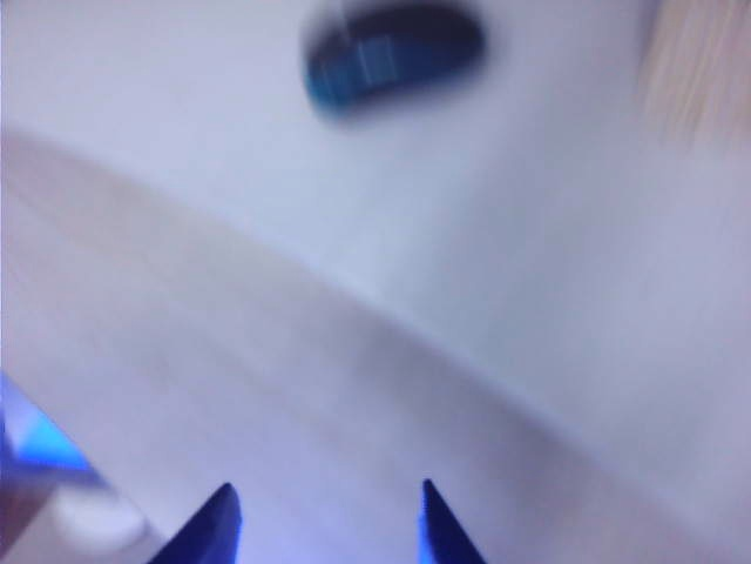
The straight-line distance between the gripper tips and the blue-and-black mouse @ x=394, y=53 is 0.214 metres.
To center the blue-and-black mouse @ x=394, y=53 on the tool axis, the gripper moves 0.010 metres right and 0.041 metres up.
